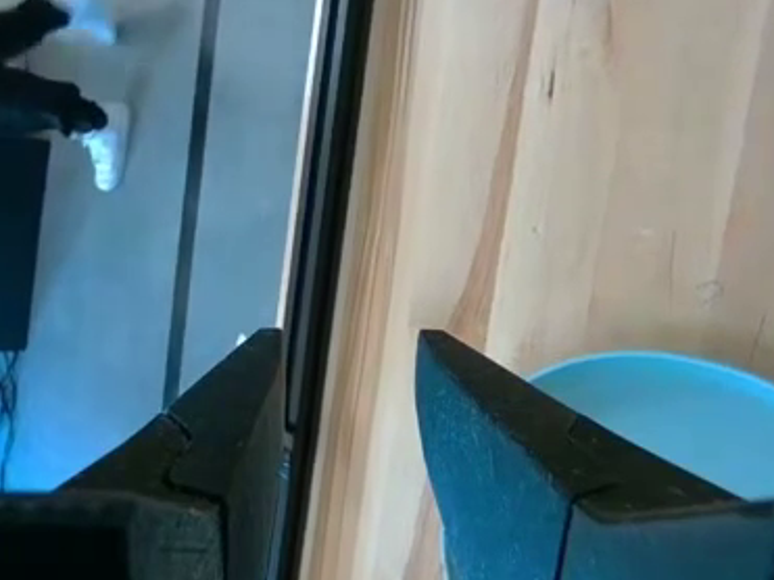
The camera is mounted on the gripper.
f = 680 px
In the tool frame, what's the up-or-down component of the offset to the blue plate near (x=724, y=424) from the tool axis?
Options: up by 8.8 centimetres | down by 8.8 centimetres
down by 8.8 centimetres
How far do the fingertips need to slide left or right to match up with the blue plate near (x=724, y=424)?
Options: left by 14.3 centimetres | right by 14.3 centimetres
right by 14.3 centimetres
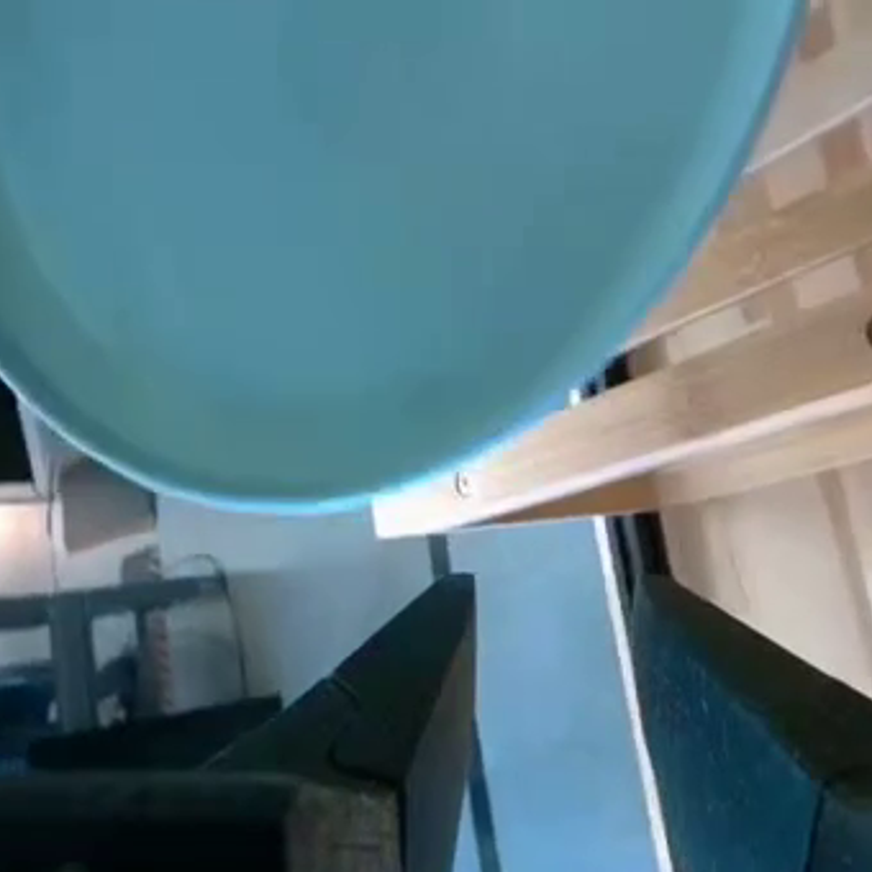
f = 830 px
In the tool frame, what's the up-or-down component of the offset to the blue plate near (x=309, y=221) from the tool axis?
Options: down by 4.6 centimetres | up by 4.6 centimetres
up by 4.6 centimetres
How far do the fingertips need to slide left or right to match up with the blue plate near (x=309, y=221)?
Options: left by 4.4 centimetres | right by 4.4 centimetres
left by 4.4 centimetres
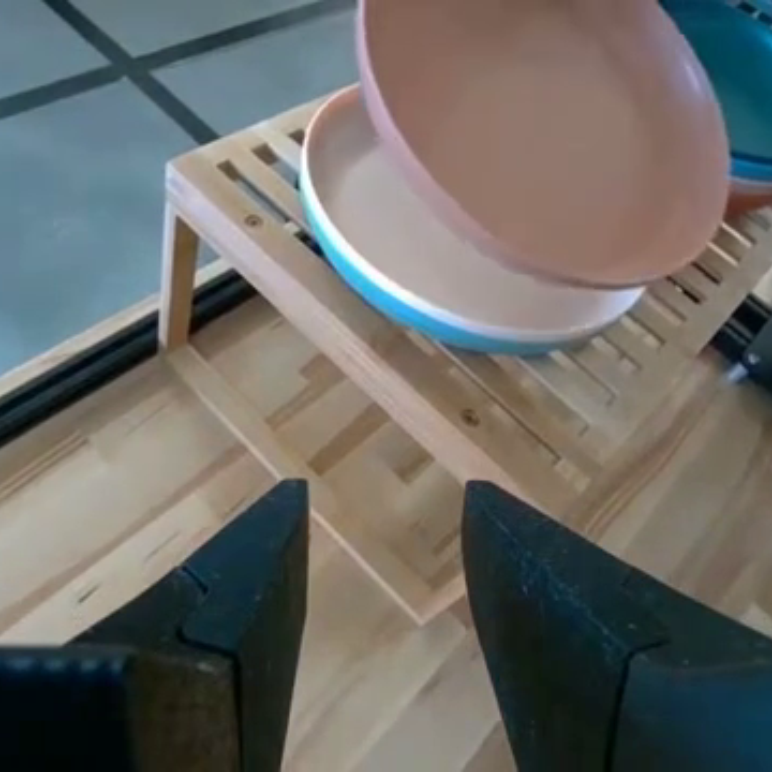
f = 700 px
How far do the fingertips need to slide left or right to match up with the peach-pink plate near (x=487, y=309)?
Options: left by 5.6 centimetres | right by 5.6 centimetres
right by 5.6 centimetres
